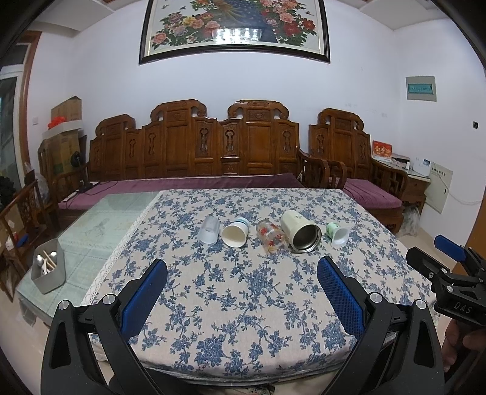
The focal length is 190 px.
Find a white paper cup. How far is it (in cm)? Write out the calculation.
Position in the image: (235, 233)
Edges: (223, 229), (247, 234)
Apparent span = sqrt((247 - 223)^2 + (234 - 229)^2) = 25 px
Physical span ≈ 6.8 cm
Distance = focal length * physical span / apparent span = 190 * 6.8 / 25 = 51.7 cm
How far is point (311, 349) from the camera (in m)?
0.24
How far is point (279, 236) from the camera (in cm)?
51.1
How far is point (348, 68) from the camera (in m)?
1.26
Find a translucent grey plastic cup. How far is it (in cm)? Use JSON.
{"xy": [208, 233], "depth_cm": 54.0}
